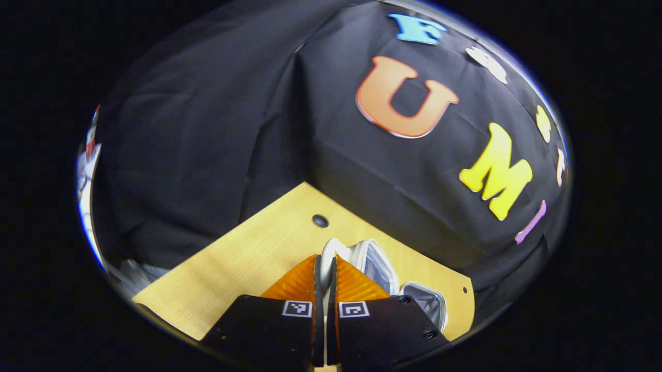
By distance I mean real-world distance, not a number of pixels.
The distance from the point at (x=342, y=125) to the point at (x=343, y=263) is four hundred seventy millimetres.
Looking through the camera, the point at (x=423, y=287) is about three hundred sixteen millimetres away.
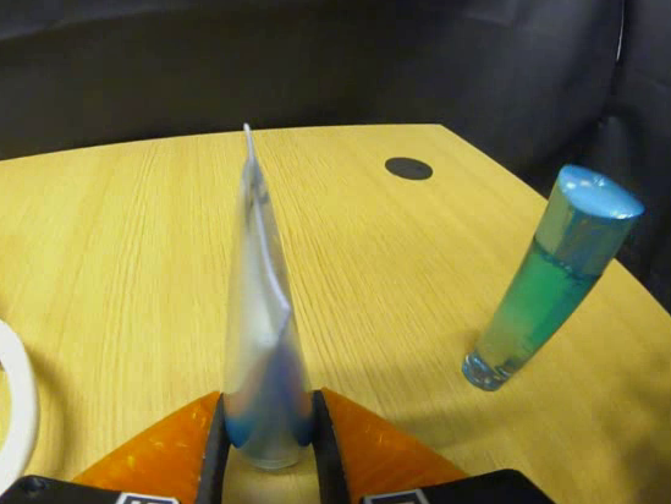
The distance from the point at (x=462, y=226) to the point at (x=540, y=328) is one hundred ninety-four millimetres.
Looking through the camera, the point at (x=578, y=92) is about six hundred twenty-three millimetres away.
